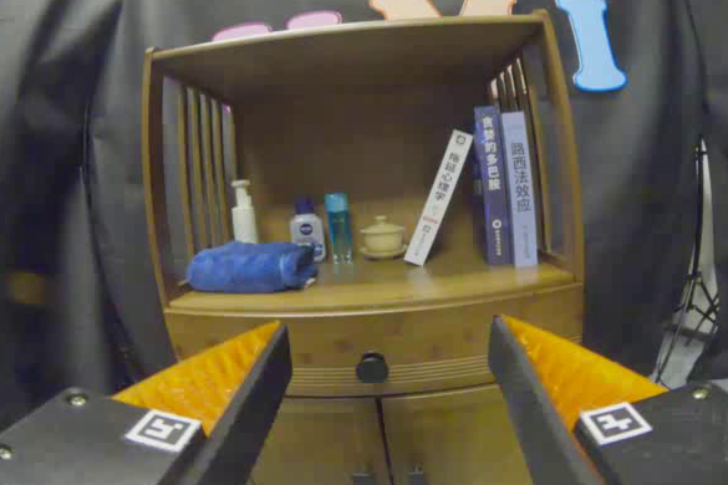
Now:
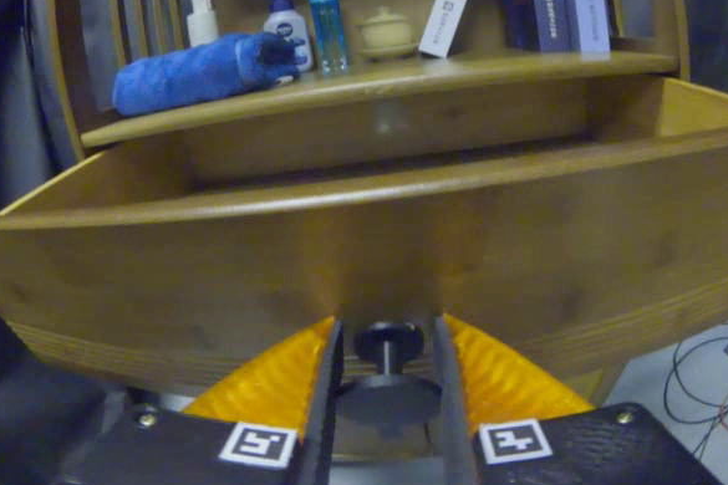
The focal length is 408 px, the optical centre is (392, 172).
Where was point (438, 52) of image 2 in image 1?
[418, 262]
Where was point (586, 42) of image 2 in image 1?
[519, 261]
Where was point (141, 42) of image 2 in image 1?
[200, 222]
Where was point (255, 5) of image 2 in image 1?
[282, 198]
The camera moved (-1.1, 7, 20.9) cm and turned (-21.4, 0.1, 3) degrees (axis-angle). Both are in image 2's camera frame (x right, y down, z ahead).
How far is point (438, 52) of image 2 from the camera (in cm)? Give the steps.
In image 1: (418, 262)
Lens distortion: too large to triangulate
Depth: about 44.8 cm
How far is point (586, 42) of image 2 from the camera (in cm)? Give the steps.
In image 1: (519, 261)
Lens distortion: too large to triangulate
Depth: about 35.7 cm
